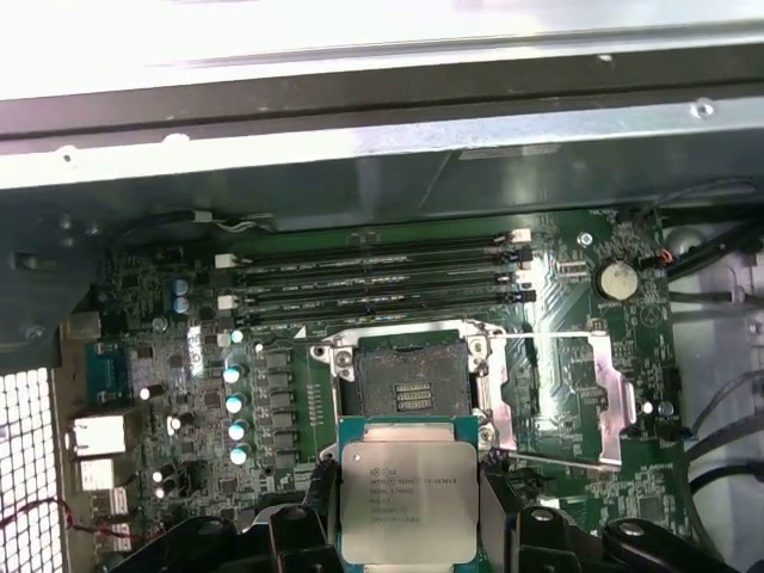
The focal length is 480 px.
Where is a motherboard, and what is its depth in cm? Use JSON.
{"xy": [523, 322], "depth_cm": 25.2}
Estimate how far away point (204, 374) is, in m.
0.248
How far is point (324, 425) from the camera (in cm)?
24.8
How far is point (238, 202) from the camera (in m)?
0.193
